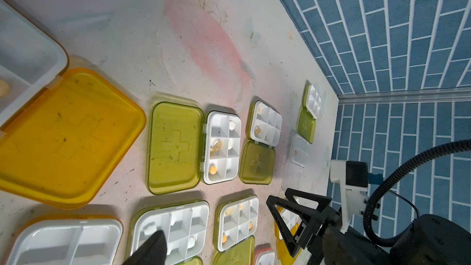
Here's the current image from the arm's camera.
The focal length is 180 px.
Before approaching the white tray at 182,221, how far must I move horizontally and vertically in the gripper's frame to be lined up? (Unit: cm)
7.7 cm left; 11.1 cm down
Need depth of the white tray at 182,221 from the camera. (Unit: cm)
22.7 cm
